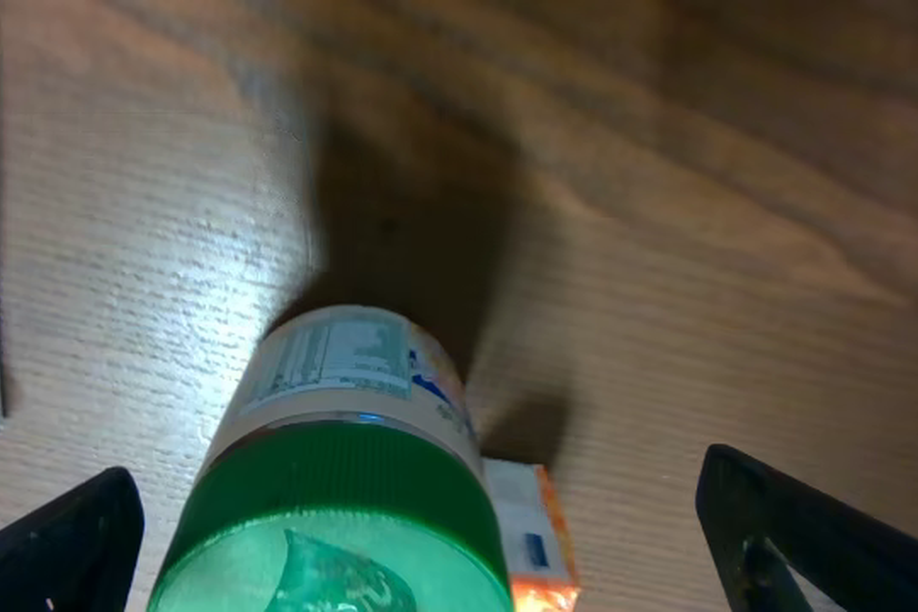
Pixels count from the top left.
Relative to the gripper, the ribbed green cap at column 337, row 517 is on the left.
